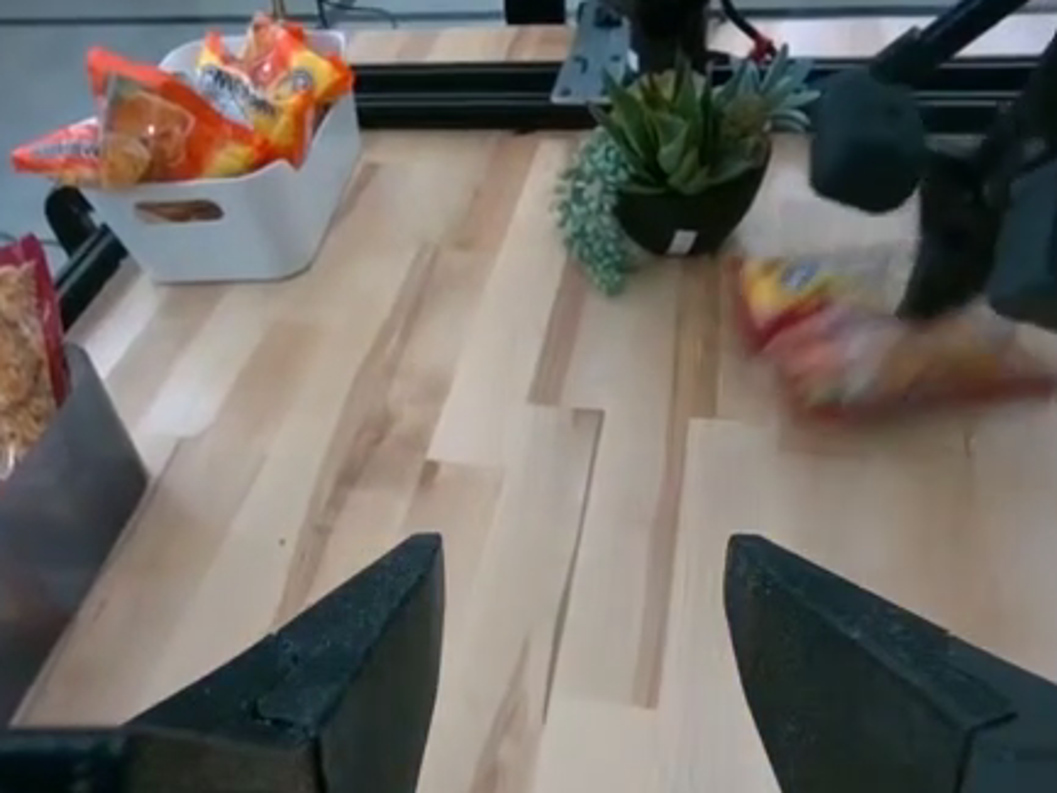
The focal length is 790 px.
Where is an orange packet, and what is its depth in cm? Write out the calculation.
Position in the image: (157, 115)
Opposite edges: (154, 178), (185, 83)
Size in the image = sqrt((185 - 154)^2 + (178 - 83)^2) = 100 px
Physical size: about 5.7 cm
Depth = focal length * physical size / size in the image = 790 * 5.7 / 100 = 45.0 cm
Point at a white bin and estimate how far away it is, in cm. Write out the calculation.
Position in the image: (250, 247)
Opposite edges: (130, 255), (349, 174)
Size in the image = sqrt((349 - 130)^2 + (255 - 174)^2) = 233 px
Physical size: about 16.0 cm
Depth = focal length * physical size / size in the image = 790 * 16.0 / 233 = 54.2 cm
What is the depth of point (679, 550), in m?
0.360
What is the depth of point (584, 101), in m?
0.586
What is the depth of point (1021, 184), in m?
0.306
